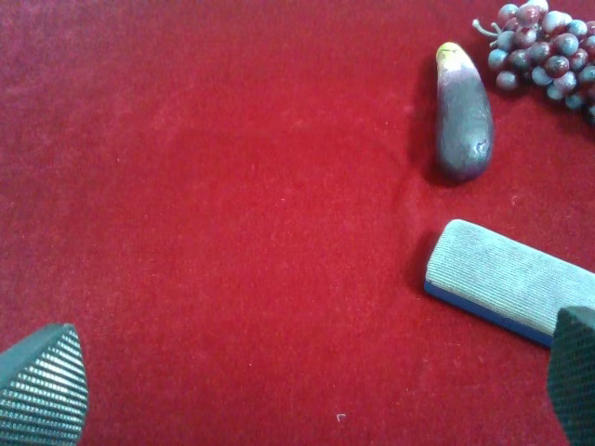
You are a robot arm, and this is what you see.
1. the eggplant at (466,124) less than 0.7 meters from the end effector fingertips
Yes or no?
yes
